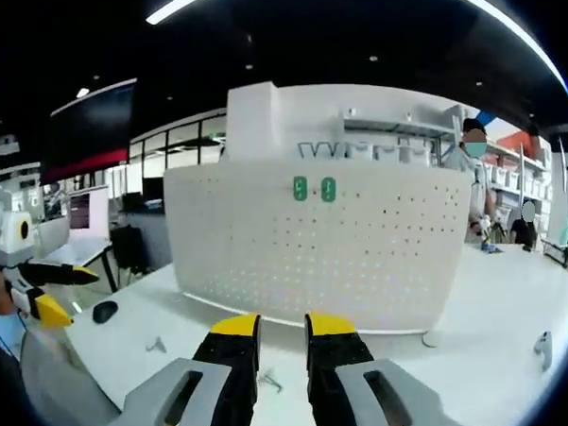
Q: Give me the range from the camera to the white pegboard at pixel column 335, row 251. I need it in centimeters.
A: 36.6 cm
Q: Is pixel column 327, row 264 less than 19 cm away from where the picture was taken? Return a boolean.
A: false
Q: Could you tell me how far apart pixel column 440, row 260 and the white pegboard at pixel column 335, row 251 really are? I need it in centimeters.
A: 22.8 cm
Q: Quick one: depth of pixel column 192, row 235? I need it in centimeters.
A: 46.4 cm
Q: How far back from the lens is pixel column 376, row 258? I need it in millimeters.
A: 345 mm
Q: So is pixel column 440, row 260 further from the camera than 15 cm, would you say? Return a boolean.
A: true
